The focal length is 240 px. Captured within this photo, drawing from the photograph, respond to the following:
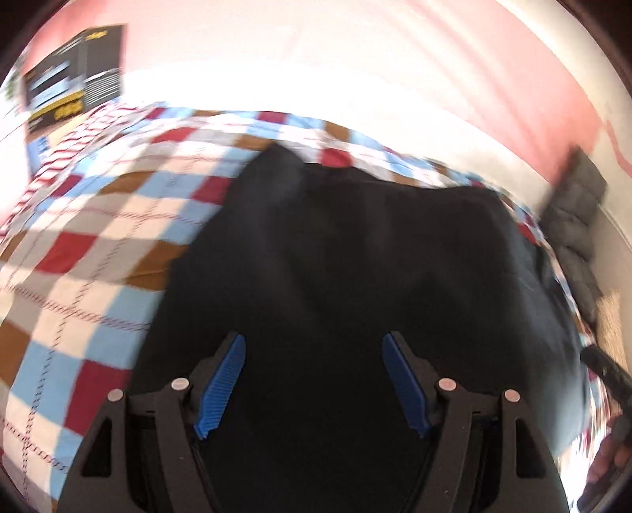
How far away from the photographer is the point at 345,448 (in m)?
0.112

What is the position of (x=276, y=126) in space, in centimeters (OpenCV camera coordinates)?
(-7.7, -30.3, 44.3)

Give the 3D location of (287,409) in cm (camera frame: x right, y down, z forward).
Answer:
(-1.5, 8.1, 12.5)

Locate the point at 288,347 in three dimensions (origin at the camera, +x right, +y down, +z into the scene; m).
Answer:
(-0.015, 0.047, 0.144)

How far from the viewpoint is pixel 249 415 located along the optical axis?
0.122m

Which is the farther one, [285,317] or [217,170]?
[217,170]

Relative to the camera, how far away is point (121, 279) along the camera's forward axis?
0.180m

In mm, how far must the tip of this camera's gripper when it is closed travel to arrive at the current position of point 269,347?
31

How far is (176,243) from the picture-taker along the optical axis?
228 mm

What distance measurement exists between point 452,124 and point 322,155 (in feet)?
1.329

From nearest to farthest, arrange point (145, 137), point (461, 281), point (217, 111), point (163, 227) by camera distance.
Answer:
point (461, 281) < point (163, 227) < point (145, 137) < point (217, 111)

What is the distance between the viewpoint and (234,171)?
13.10 inches

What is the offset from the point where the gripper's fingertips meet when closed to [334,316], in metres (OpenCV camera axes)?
(0.014, -0.005, 0.026)

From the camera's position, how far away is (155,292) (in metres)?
0.185

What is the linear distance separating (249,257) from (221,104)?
1.769 feet

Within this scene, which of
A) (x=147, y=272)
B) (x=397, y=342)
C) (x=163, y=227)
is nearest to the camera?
(x=397, y=342)

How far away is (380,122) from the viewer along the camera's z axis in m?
0.518

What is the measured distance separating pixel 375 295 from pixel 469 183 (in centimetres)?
63.5

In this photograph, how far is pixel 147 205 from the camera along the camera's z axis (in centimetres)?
24.9

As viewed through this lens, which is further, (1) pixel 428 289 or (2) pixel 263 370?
(1) pixel 428 289

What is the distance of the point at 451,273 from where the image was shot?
0.545 feet

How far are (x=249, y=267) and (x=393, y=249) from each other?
109 millimetres

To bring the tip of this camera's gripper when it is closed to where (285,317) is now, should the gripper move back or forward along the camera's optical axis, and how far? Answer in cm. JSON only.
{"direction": "forward", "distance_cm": 2.3}

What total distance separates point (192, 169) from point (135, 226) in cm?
13.5

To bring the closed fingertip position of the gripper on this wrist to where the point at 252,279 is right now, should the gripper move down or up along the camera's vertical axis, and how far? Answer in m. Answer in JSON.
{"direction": "up", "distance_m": 0.028}

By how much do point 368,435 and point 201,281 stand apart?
0.151 m

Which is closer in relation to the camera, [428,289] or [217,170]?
[428,289]
